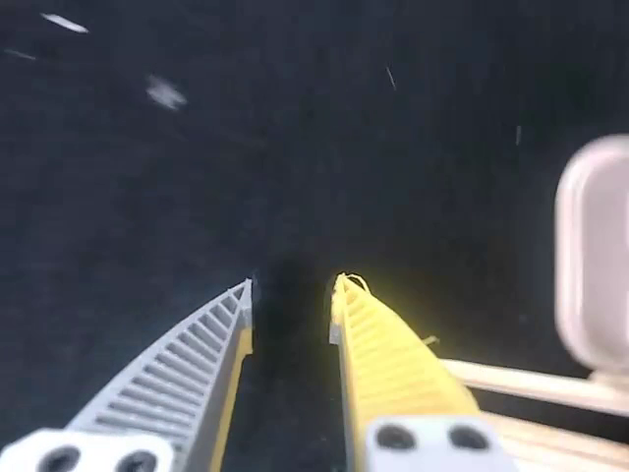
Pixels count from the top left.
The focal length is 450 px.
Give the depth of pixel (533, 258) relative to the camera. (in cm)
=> about 13.8 cm
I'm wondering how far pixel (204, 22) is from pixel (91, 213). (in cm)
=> about 6.6 cm
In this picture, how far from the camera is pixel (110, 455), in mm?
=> about 67 mm
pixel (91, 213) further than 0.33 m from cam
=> no
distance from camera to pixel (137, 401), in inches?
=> about 3.3 in
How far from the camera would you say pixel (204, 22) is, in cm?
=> about 13.5 cm
